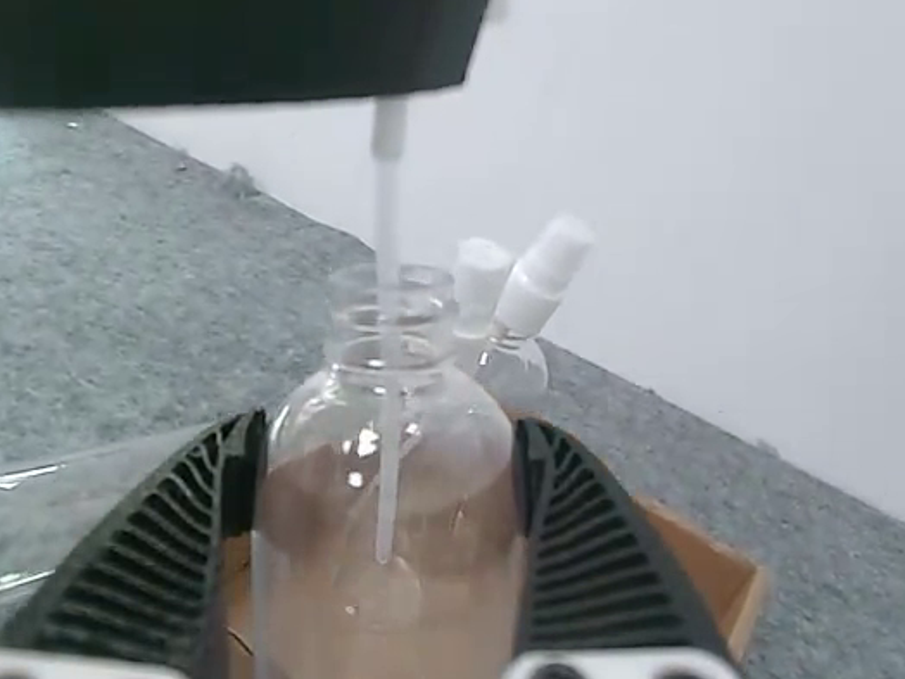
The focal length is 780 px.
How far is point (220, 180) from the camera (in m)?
0.605
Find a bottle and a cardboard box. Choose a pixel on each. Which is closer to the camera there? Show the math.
Bottle: at (349, 619), depth ≈ 12.1 cm
Cardboard box: at (729, 581), depth ≈ 27.9 cm
Compare the depths: 12.1 < 27.9
Answer: bottle
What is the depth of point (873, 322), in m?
0.416
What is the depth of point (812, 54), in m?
0.399
